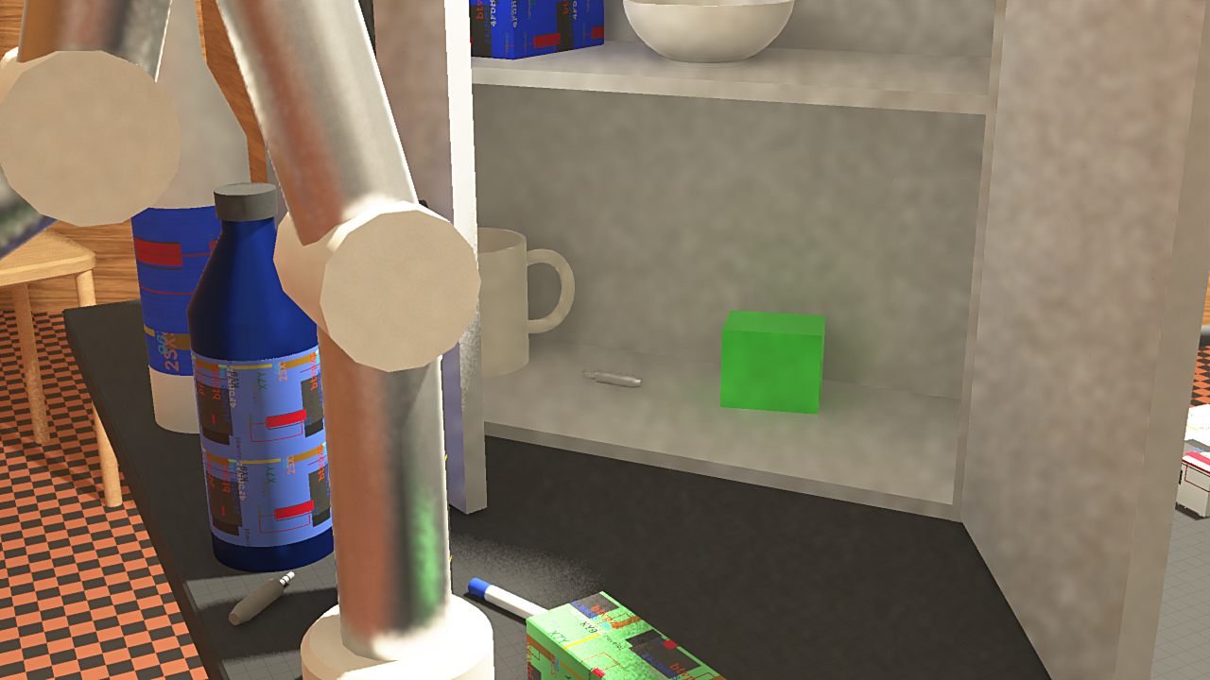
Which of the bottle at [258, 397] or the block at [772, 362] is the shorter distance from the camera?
the bottle
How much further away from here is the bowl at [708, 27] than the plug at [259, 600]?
around 121 millimetres
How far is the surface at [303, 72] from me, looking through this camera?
around 459 millimetres
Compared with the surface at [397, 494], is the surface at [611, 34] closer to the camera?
no
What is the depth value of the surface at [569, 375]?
around 938 millimetres
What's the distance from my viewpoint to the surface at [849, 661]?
around 605 millimetres
